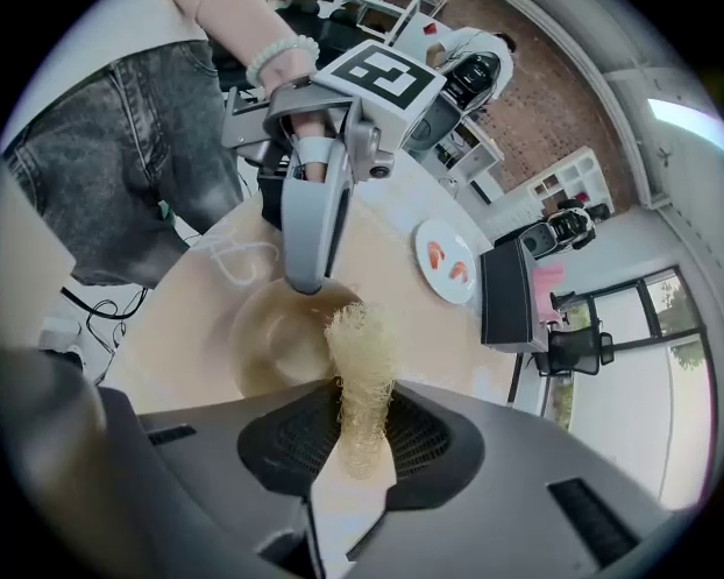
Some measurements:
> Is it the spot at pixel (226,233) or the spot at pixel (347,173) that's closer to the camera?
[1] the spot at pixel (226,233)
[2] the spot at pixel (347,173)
[2] the spot at pixel (347,173)
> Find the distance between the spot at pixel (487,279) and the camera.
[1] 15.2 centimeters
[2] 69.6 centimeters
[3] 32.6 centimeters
[3] 32.6 centimeters
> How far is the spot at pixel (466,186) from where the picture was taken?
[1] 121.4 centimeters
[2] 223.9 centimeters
[2] 223.9 centimeters
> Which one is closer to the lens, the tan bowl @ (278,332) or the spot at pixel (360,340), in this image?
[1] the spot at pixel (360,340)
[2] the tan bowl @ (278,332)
[1] the spot at pixel (360,340)
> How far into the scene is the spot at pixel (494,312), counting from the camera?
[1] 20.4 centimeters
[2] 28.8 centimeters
[2] 28.8 centimeters
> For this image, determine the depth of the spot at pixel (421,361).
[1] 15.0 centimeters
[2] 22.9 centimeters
[2] 22.9 centimeters
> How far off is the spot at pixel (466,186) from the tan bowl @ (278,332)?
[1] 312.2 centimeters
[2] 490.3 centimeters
[1] 312.2 centimeters
